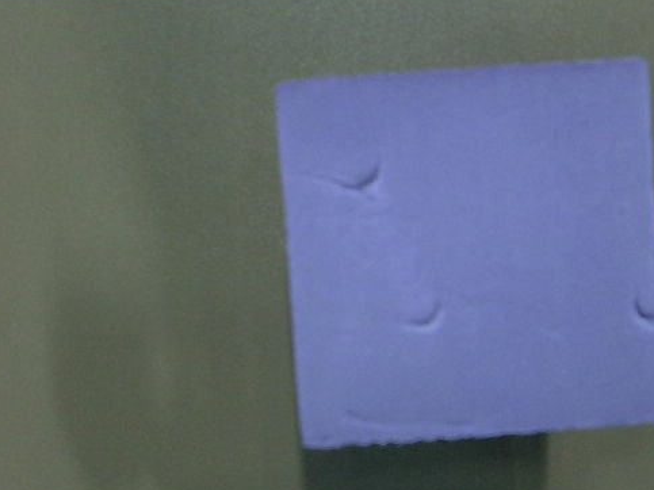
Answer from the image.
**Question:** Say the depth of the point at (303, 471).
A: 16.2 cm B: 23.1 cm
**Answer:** A

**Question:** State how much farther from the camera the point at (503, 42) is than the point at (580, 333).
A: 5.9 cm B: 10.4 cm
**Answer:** A

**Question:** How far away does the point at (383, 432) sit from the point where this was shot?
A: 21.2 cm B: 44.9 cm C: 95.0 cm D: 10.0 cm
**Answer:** D

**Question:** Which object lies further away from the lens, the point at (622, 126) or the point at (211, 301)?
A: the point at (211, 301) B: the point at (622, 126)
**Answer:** A

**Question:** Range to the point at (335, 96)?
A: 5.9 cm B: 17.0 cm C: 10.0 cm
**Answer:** C

